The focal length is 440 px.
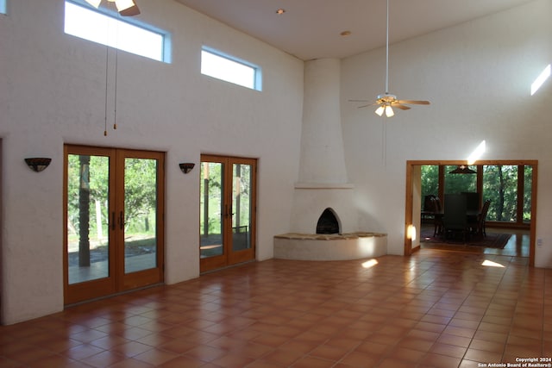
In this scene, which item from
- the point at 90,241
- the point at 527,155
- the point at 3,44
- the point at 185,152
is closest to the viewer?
the point at 3,44

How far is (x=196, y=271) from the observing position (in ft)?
22.2

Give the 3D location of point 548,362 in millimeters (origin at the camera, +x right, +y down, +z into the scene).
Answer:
(2280, 1496, 3682)

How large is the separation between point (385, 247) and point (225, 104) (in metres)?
4.44

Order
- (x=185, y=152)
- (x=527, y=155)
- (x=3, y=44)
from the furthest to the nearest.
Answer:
1. (x=527, y=155)
2. (x=185, y=152)
3. (x=3, y=44)

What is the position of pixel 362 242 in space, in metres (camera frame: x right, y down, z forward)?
(1.69, 1.15, 8.59)

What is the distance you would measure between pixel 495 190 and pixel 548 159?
294 inches

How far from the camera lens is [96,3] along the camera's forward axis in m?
3.07

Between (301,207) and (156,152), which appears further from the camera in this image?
(301,207)

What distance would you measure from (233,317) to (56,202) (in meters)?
2.35

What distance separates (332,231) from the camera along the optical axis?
9070mm

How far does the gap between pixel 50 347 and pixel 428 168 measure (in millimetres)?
13817

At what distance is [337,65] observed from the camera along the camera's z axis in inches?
369

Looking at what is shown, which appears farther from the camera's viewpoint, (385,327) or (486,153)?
(486,153)

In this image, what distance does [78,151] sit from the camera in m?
5.20

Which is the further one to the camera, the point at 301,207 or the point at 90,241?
the point at 301,207

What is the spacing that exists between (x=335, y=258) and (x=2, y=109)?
5920mm

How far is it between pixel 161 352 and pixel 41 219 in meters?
2.09

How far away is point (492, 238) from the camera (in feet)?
38.3

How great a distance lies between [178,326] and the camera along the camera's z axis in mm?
4570

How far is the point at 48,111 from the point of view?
4.81 m

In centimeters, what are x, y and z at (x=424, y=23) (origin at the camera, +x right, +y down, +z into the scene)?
(272, -293, 804)

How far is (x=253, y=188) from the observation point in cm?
809
